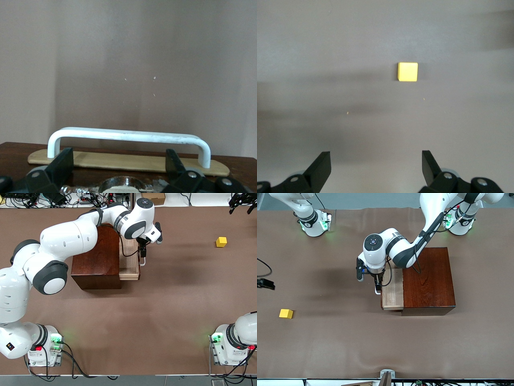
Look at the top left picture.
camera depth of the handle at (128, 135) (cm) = 16.7
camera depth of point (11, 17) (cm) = 28.6
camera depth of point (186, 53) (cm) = 28.7
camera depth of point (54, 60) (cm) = 29.5
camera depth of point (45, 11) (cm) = 28.3
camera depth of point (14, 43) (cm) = 29.2
